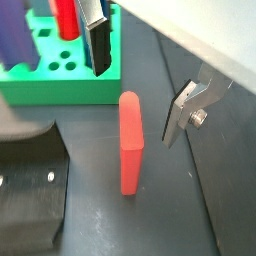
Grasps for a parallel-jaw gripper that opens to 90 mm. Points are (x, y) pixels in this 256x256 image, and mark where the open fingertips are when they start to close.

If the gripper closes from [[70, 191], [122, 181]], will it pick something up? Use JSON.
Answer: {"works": false, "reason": "finger_hits_object"}

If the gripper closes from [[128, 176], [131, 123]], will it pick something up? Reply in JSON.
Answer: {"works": false, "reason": "finger_hits_object"}

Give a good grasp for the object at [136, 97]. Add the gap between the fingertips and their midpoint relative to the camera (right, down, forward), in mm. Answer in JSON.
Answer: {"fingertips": [[110, 139], [147, 137]], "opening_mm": 46, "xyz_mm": [5, 10, 198]}

